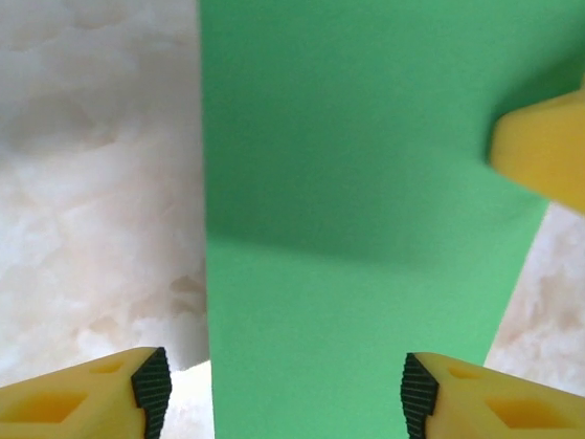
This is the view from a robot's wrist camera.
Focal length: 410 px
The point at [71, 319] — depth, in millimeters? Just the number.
166
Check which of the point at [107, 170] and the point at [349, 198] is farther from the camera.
point at [107, 170]
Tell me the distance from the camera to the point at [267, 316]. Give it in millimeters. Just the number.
129
